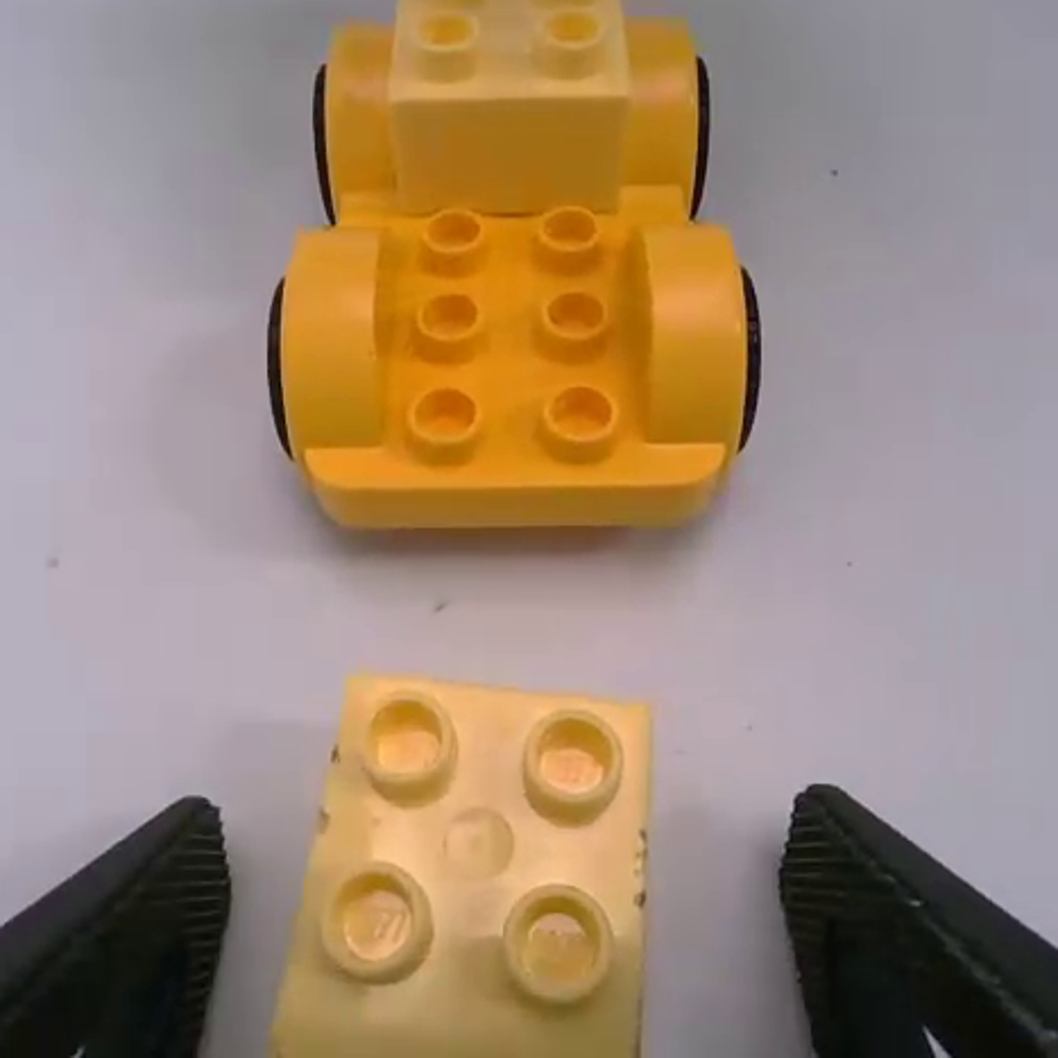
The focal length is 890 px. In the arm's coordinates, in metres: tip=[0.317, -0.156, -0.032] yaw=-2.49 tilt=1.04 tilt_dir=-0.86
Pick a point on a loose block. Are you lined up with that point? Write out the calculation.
Loose block: pixel (481, 841)
Where the gripper would land, going straight down: (508, 843)
Offset right in the image ≈ -0.001 m
Offset up in the image ≈ -0.003 m
Image right, in the arm's axes = (cos(yaw), sin(yaw)) = (cos(-2.49), sin(-2.49)) = (-0.795, -0.606)
Image up, in the arm's axes = (-sin(yaw), cos(yaw)) = (0.606, -0.795)
Move = offset right * image right + offset up * image up = -0.001 * (-0.795, -0.606) + (-0.003) * (0.606, -0.795) = (-0.001, 0.003) m
Target = tip + move = (0.317, -0.156) + (-0.001, 0.003) = (0.316, -0.153) m
Distance to move = sqrt((-0.001)^2 + 0.003^2) = 0.003 m
Lined up (within 0.02 m)? 0.003 < 0.02, so yes
